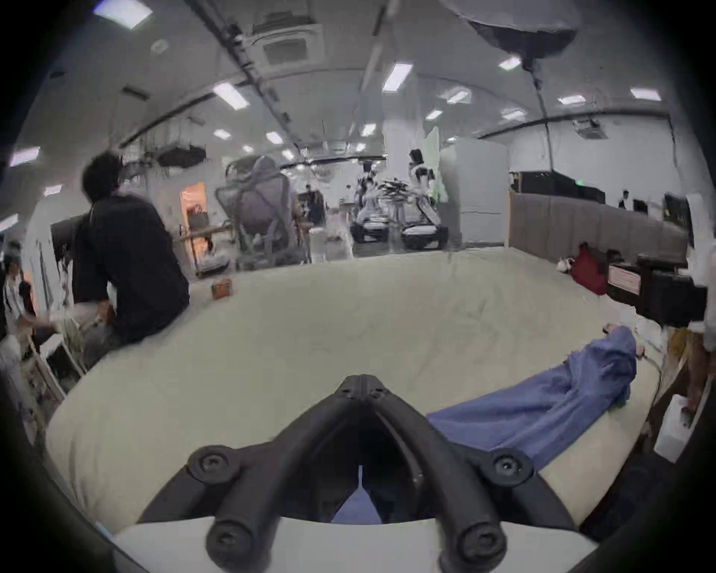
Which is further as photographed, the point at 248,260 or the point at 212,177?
the point at 212,177

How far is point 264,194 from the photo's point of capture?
1.06 m

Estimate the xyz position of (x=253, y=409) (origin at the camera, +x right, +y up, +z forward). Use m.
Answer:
(-0.162, -0.187, 0.266)

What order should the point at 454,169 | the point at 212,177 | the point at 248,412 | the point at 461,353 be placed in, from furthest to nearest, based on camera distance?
the point at 212,177 > the point at 454,169 > the point at 461,353 > the point at 248,412

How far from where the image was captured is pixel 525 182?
9.558 ft

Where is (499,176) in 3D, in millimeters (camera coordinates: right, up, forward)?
(2094, 1652, 2419)

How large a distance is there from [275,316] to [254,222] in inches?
34.07

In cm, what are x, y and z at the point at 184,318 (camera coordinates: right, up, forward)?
(-54.8, -9.8, 52.1)

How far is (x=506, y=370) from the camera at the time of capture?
11.81 inches

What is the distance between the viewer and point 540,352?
0.32 metres

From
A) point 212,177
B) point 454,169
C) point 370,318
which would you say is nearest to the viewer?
point 370,318

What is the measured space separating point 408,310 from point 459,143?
3.06 meters

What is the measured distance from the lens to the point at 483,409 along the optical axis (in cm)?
23.1

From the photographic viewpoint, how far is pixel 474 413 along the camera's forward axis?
0.756 ft

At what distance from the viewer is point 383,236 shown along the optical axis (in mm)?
3355

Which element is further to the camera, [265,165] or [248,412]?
[265,165]

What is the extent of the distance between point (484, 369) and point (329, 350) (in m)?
0.29

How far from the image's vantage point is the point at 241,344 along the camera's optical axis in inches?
16.47

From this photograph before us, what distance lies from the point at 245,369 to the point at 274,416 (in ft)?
0.43

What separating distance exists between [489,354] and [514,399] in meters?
0.12

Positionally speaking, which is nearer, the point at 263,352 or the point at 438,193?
the point at 263,352

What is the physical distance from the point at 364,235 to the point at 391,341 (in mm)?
3102

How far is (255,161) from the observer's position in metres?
0.98
